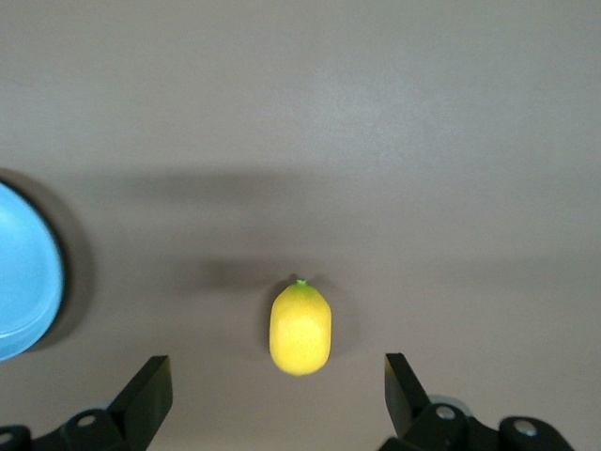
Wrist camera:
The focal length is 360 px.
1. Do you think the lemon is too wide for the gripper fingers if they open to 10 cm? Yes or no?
No
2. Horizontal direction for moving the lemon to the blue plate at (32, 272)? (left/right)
Left
